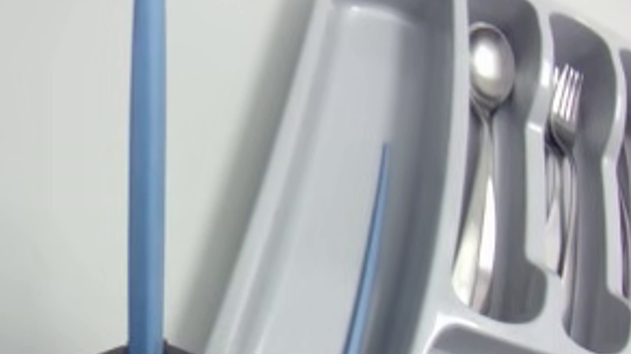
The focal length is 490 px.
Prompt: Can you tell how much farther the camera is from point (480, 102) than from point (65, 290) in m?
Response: 0.090 meters.

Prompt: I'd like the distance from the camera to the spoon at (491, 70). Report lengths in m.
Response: 0.319 meters.

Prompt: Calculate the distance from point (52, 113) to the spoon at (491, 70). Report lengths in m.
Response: 0.292 meters.

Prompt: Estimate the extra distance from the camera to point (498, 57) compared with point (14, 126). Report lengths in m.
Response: 0.052 meters.

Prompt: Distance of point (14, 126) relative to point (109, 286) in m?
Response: 0.131 meters.

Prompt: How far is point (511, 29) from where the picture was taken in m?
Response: 0.328 meters.

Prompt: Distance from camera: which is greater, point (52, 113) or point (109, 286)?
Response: Point (52, 113).

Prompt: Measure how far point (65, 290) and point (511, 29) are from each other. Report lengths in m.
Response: 0.337 meters.

